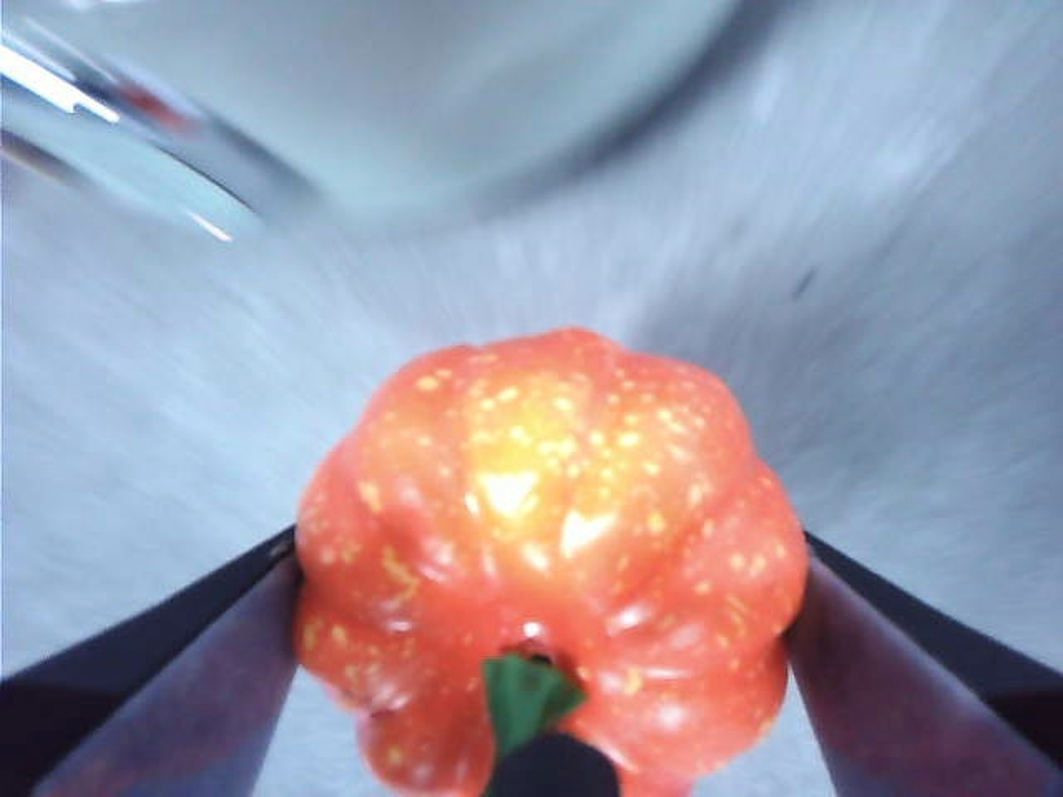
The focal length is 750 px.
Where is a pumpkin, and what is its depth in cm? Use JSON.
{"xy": [552, 550], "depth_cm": 9.0}
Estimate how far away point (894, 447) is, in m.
0.22
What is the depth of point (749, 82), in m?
0.22
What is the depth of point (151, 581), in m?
0.25
